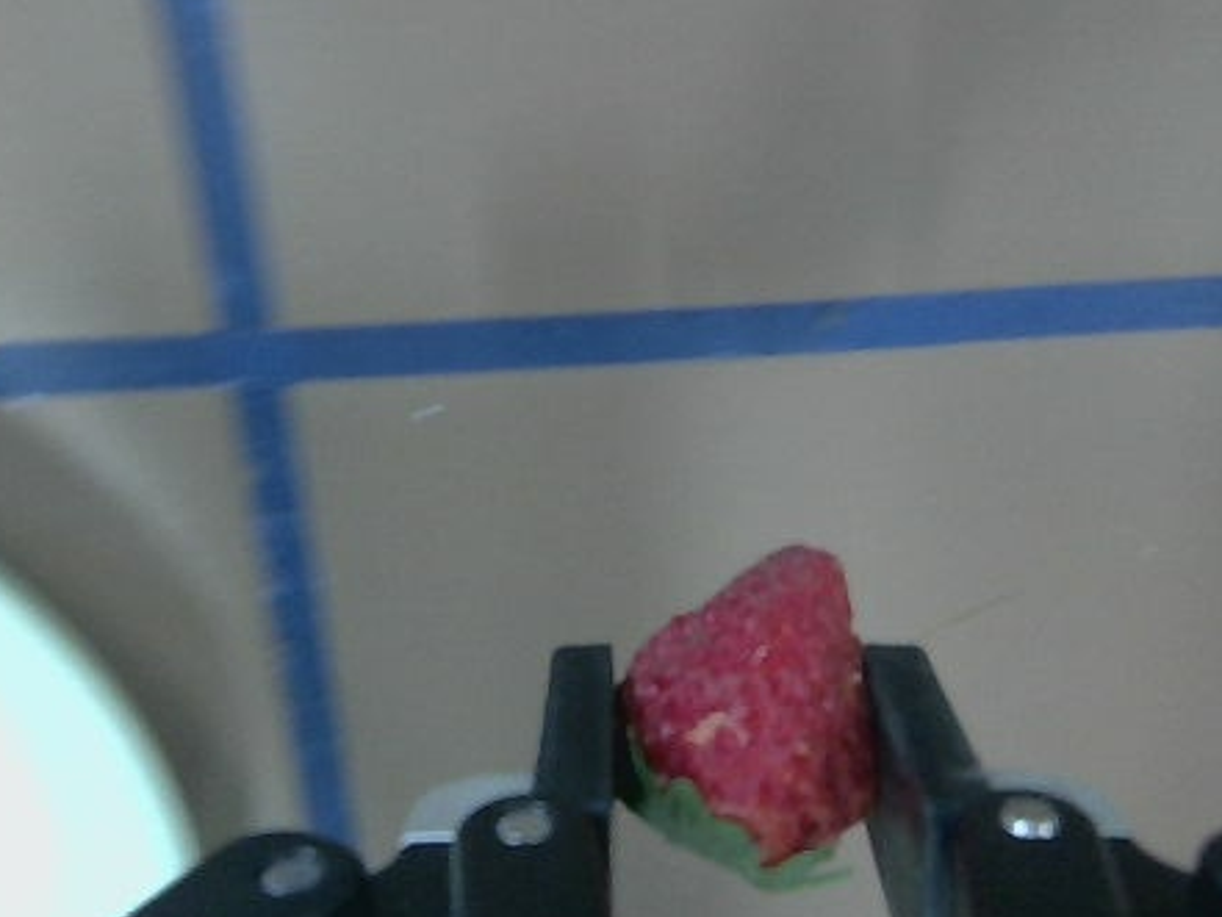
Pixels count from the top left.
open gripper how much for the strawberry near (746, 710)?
2.6 centimetres.
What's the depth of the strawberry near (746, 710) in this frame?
13.4 centimetres.
